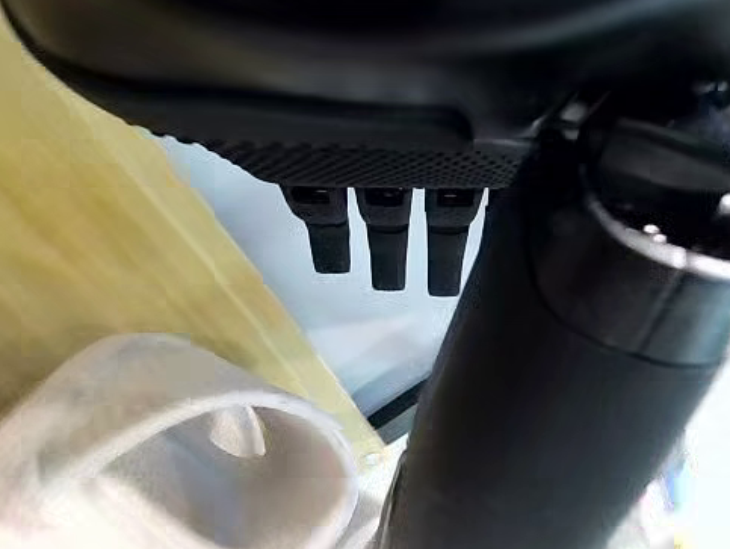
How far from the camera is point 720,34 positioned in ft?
0.13

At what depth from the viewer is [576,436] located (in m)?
0.06

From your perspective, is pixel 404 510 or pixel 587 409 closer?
pixel 587 409

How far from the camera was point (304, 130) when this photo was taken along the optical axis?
0.203 ft

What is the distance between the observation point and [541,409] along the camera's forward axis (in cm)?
5.8

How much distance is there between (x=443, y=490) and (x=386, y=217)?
0.08 metres

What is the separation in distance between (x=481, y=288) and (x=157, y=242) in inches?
10.35

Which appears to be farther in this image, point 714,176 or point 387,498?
point 387,498

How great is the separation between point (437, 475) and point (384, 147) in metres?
0.05

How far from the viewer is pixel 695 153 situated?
0.04m

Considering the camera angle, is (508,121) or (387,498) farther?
(387,498)

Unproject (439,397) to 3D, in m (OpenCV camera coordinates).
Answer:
(0.012, 0.020, 0.072)

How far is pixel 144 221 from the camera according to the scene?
282 millimetres

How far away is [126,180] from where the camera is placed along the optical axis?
27.5 cm

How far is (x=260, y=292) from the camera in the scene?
1.051 feet

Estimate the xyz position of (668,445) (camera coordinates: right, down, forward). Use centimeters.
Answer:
(4.1, 2.3, 5.7)

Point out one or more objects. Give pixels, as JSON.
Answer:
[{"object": "translucent strap", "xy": [153, 489]}]

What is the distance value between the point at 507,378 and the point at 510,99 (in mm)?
36
